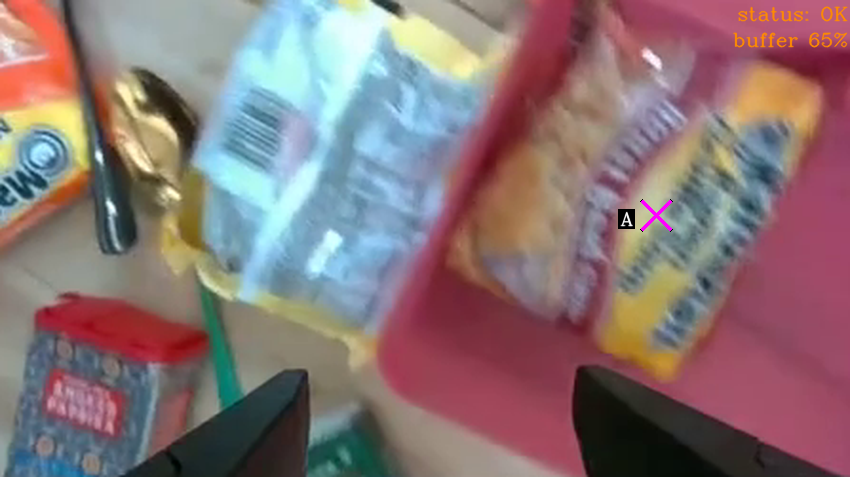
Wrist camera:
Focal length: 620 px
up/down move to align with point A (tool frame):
0.8cm up
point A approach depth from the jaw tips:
10.9cm
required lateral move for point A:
right
